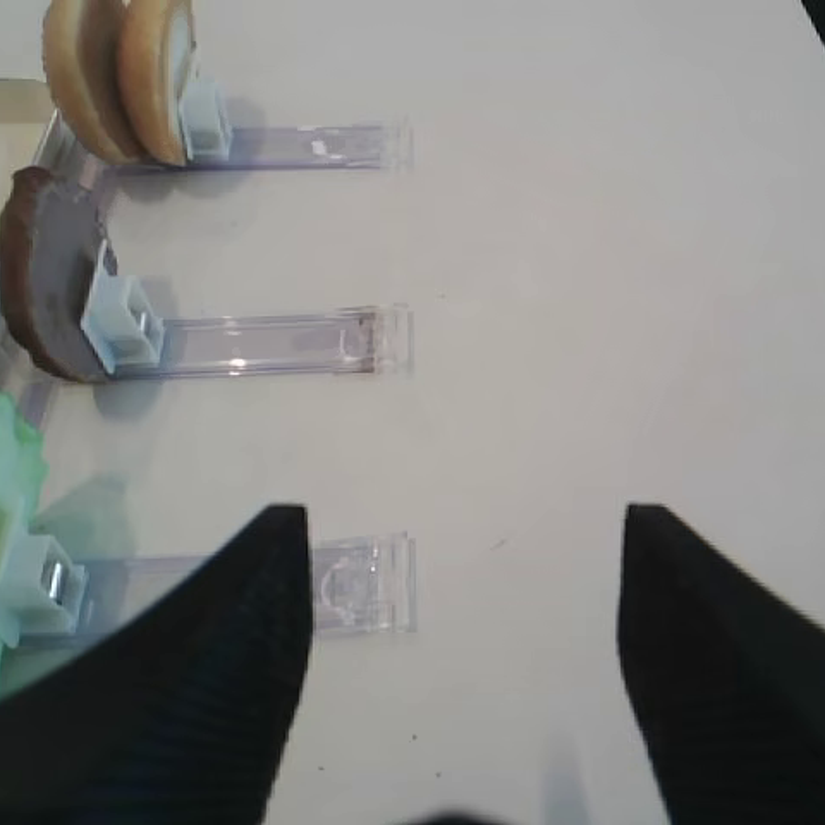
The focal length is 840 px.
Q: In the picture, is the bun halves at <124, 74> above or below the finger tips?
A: above
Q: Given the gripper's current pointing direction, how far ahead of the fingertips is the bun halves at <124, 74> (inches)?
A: 13.4 in
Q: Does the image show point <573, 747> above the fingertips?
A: no
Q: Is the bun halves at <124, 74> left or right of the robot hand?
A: left
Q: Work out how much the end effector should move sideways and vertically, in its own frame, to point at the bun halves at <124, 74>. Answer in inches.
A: left by 6.5 in, up by 2.3 in
